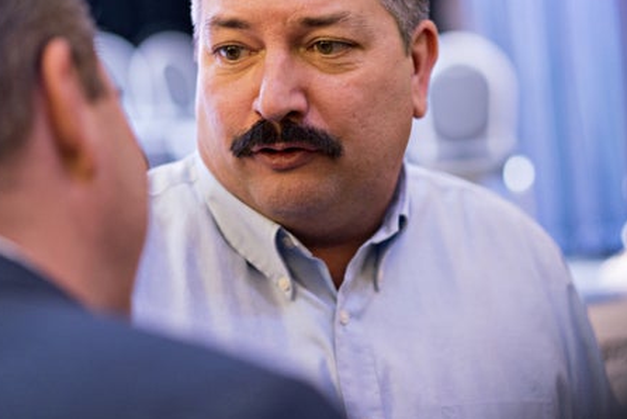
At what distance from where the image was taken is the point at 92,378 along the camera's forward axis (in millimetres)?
675

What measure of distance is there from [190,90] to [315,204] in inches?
212

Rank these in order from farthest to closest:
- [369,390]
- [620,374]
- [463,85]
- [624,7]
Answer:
[624,7] → [463,85] → [620,374] → [369,390]

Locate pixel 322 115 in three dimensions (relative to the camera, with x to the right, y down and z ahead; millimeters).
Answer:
(14, -139, 1754)

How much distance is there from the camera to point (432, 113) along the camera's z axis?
17.8 feet

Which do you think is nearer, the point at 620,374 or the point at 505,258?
the point at 505,258

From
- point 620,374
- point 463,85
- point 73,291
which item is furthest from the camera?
point 463,85

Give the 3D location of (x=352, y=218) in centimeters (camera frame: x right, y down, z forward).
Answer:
(6, 1, 174)

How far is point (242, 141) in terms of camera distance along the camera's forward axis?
1698 millimetres

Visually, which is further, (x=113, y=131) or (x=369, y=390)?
(x=369, y=390)

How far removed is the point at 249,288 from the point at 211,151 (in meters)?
0.22

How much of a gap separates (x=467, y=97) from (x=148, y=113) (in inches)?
85.1

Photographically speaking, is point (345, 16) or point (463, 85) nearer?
point (345, 16)

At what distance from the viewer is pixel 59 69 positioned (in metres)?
0.81

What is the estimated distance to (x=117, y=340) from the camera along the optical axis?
706mm

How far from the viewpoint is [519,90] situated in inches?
271

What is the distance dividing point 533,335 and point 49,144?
1064 millimetres

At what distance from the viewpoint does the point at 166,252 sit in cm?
170

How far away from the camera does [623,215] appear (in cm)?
654

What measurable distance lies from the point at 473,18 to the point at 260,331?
5795 millimetres

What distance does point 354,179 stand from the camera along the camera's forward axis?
1.74m

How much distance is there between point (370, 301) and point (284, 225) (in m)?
0.17

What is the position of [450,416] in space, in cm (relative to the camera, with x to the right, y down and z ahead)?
(19, 28, 161)
